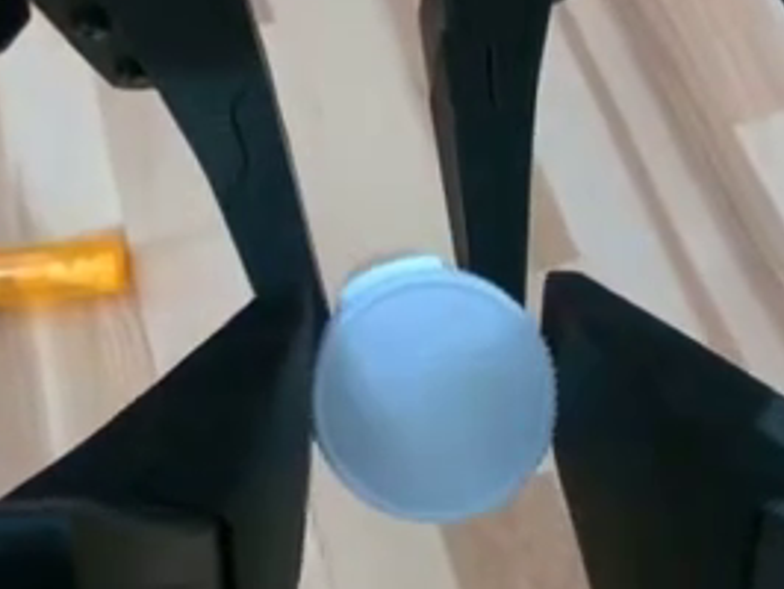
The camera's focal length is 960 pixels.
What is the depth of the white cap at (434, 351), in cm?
9.8
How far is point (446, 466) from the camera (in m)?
0.095
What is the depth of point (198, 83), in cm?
13.7
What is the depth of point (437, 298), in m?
0.095
